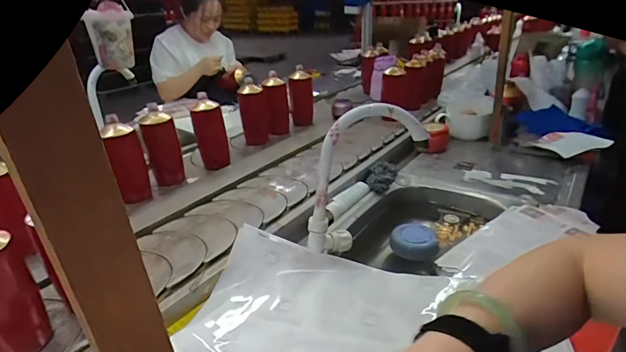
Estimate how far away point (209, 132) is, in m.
0.993
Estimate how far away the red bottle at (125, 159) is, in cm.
86.4
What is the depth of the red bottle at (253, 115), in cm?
120.8
